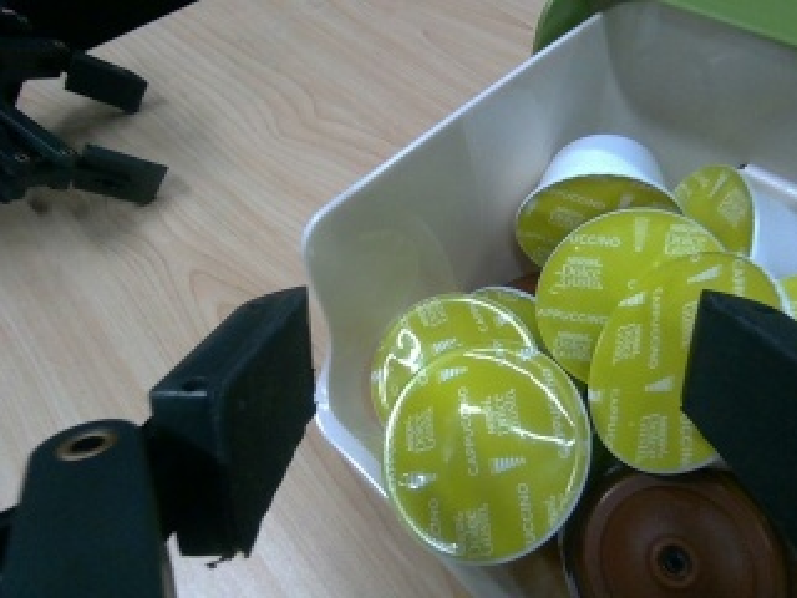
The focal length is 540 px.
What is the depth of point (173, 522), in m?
0.07
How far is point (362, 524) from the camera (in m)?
0.19
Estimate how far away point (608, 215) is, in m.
0.14
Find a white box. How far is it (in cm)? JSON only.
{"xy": [417, 237], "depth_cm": 16.0}
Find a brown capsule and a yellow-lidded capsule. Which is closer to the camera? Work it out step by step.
Brown capsule: at (678, 549), depth: about 10.8 cm
Yellow-lidded capsule: at (484, 454), depth: about 13.0 cm
Depths: 10.8 < 13.0
Closer: brown capsule
